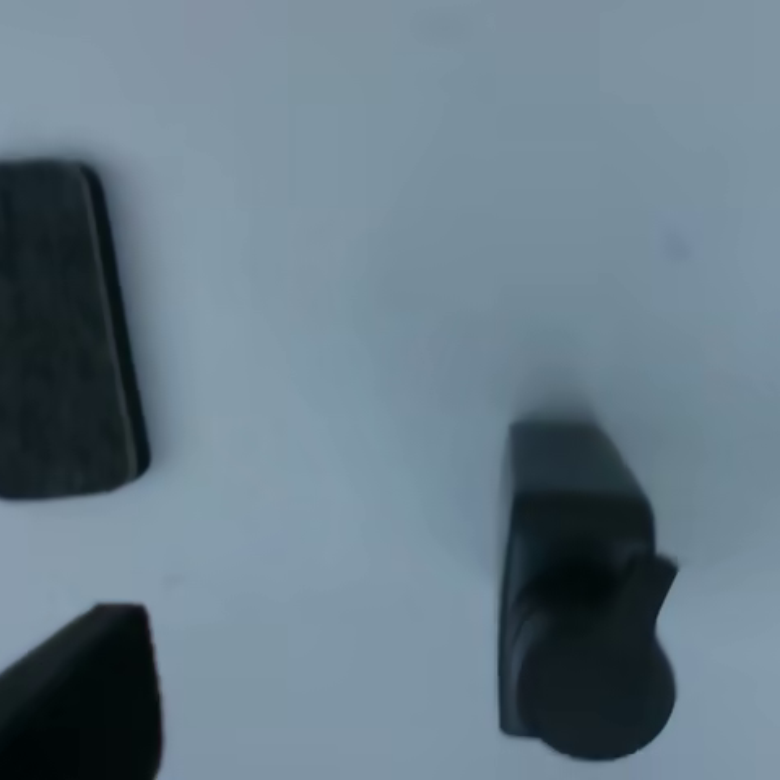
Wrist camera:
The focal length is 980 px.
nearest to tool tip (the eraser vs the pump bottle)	the pump bottle
